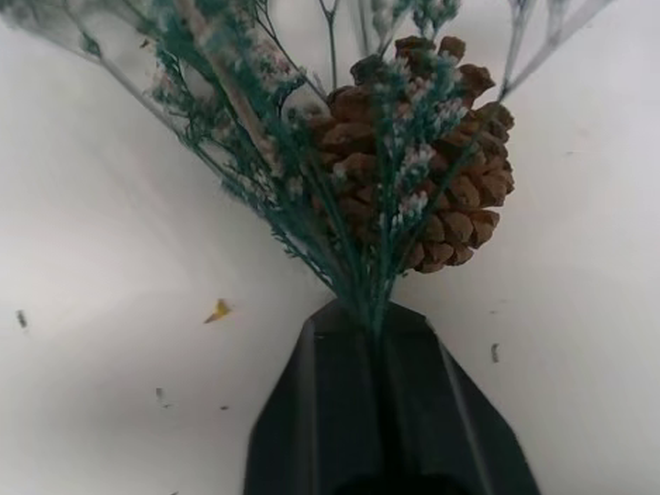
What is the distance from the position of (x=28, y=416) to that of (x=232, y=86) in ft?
0.246

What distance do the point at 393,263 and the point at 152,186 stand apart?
0.059 metres

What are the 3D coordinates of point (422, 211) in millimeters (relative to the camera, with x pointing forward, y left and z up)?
(92, -15, 6)

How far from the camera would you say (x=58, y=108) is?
0.123m

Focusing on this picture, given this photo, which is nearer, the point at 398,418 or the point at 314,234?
the point at 398,418

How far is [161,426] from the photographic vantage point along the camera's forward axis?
104 mm

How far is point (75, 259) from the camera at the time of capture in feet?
0.375

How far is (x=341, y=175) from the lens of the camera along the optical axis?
9.2 cm

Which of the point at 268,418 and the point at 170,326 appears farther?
the point at 170,326

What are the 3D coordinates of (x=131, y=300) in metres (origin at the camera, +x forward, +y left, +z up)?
(0.112, 0.041, -0.011)

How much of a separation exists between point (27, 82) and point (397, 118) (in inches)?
3.48

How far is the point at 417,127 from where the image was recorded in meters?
0.091

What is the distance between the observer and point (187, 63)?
104 mm

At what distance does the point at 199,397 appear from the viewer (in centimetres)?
10.6

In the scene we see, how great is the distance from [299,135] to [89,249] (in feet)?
0.174

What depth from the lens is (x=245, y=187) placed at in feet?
0.327

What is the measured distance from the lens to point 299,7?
135 millimetres

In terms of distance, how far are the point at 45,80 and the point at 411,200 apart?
0.091 metres

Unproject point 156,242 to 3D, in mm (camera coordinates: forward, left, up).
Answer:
(116, 37, 1)

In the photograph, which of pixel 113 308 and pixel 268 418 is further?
pixel 113 308

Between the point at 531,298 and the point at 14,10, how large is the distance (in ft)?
0.437
